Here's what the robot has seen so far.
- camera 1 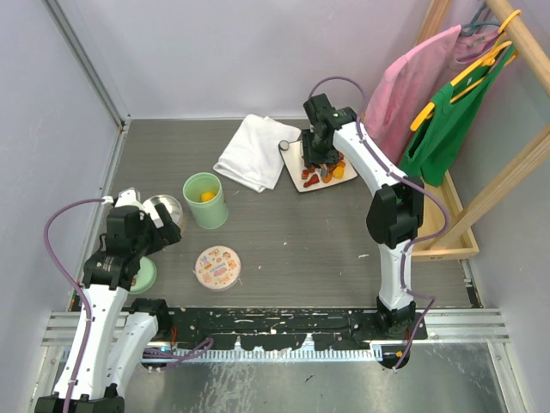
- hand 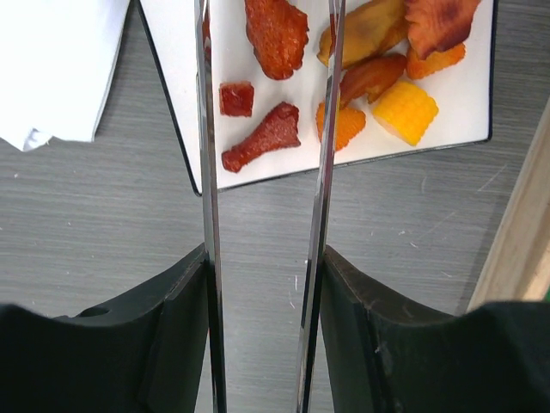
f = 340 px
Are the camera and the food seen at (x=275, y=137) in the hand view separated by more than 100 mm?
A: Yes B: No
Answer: A: Yes
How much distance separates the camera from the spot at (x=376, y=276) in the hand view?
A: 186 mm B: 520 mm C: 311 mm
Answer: C: 311 mm
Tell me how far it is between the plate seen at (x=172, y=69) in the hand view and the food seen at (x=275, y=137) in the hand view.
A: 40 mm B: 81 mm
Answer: B: 81 mm
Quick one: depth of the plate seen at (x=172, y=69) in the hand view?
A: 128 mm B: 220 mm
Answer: B: 220 mm
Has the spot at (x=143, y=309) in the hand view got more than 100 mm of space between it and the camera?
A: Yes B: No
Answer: B: No
